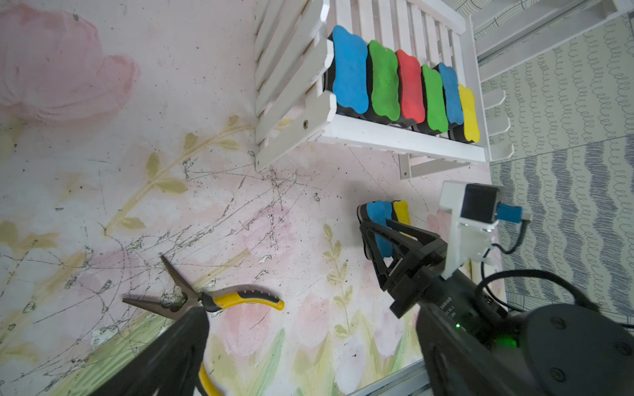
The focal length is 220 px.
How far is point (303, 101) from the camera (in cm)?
25.5
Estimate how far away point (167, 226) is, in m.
0.238
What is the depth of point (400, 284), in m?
0.239
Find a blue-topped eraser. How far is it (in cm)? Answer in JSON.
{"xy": [351, 48], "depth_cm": 19.4}
